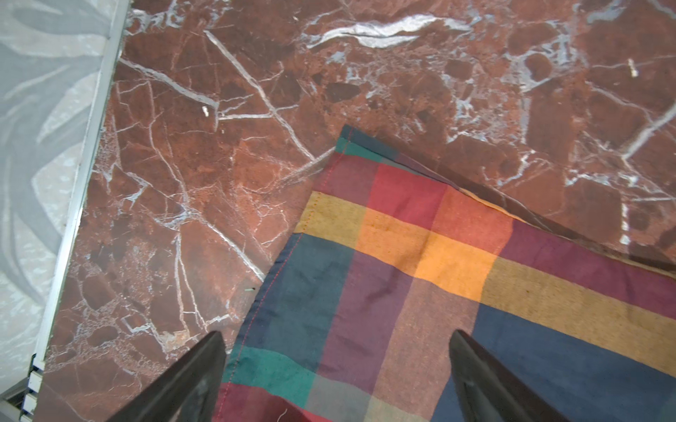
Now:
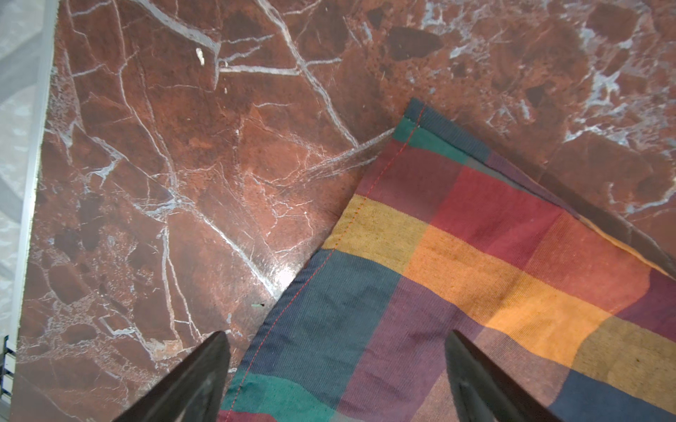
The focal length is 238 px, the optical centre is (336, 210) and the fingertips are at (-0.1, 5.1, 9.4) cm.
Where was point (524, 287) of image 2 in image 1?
[432, 241]
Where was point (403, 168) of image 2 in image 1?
[343, 170]
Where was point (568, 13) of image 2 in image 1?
[432, 66]
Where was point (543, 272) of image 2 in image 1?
[442, 229]
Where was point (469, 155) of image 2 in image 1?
[382, 156]
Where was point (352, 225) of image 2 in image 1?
[313, 213]
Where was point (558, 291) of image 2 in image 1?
[454, 240]
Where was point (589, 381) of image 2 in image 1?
[497, 312]
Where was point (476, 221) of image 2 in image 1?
[395, 200]
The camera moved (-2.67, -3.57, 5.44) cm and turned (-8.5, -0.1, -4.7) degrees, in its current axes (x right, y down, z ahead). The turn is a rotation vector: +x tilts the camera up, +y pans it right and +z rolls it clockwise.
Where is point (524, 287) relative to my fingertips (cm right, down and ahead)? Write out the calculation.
Same point in image 1: (432, 241)
Lens distortion: small
With the camera's turn undone = (432, 241) rotated by (8.5, 0.1, 4.7) degrees = (430, 213)
Shift in x = 430 - 524 = -94 px
Pixels from centre = 430 - 336 = 94 px
Depth = (focal length * move right - pixels from centre * move ahead) / shift = (238 * (-2.67) - 94 * 5.44) / (-94) = (-635.46 - 511.36) / (-94) = -1146.82 / (-94) = 12.2 cm
Right of the camera ~ 9.7 cm
Down from the camera ~ 3.7 cm
Offset = (right, down, depth) - fingertips = (9.7, 3.7, 12.2) - (-0.1, 5.1, 9.4) = (9.8, -1.4, 2.8) cm
Between the fingers? no
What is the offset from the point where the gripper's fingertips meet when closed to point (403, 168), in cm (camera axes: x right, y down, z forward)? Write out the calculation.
Same point in image 1: (343, 170)
Lens distortion: small
With the camera's turn undone = (343, 170) rotated by (8.5, 0.1, 4.7) degrees = (349, 133)
Shift in x = 349 - 403 = -54 px
Pixels from centre = 349 - 336 = 13 px
Depth = (focal length * move right - pixels from centre * move ahead) / shift = (238 * (-2.67) - 13 * 5.44) / (-54) = (-635.46 - 70.72) / (-54) = -706.18 / (-54) = 13.1 cm
Right of the camera ~ 3.7 cm
Down from the camera ~ -2.1 cm
Offset = (right, down, depth) - fingertips = (3.7, -2.1, 13.1) - (-0.1, 5.1, 9.4) = (3.8, -7.2, 3.7) cm
Between the fingers? no
